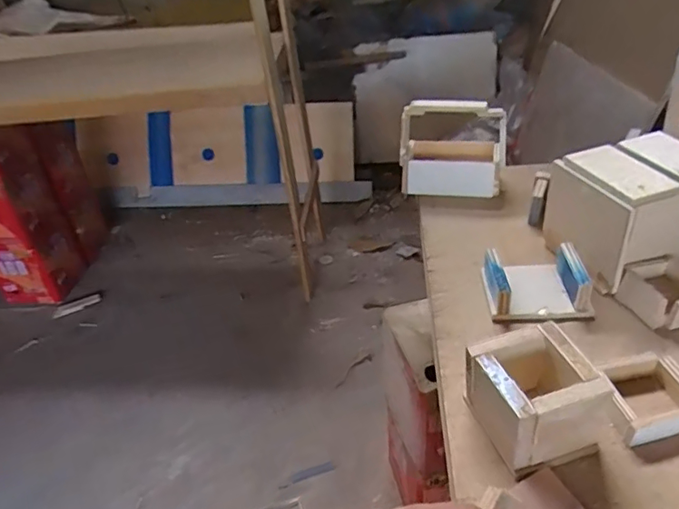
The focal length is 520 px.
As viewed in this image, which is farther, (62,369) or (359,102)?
(359,102)

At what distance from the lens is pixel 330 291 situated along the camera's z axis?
6.243 ft

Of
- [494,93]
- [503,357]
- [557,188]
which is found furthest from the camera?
[494,93]

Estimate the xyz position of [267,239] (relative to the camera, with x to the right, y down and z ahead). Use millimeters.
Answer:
(-300, -62, 2171)

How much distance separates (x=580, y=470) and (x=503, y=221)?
408mm

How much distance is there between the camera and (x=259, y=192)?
2340 millimetres

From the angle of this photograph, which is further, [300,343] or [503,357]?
[300,343]

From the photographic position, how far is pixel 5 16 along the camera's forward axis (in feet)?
7.724

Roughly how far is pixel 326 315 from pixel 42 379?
0.917m

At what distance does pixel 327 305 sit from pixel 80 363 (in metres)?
0.822

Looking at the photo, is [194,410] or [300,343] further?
[300,343]

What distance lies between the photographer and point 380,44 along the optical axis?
2.311 meters

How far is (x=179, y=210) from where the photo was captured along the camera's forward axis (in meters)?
2.372

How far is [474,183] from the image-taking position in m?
0.860

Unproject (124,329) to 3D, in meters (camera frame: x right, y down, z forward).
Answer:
(-0.747, 0.261, 1.815)

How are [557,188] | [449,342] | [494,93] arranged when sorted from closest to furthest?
[449,342]
[557,188]
[494,93]

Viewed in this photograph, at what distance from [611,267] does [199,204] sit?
6.539 feet

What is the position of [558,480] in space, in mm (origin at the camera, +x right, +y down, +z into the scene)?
(196, 202, 467)

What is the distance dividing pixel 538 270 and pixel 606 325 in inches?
4.26

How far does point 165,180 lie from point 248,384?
3.768 feet

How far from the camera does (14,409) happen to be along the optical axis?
5.171 ft

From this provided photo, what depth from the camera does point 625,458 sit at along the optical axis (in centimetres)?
48.3

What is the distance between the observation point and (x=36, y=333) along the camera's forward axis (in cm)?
178.3
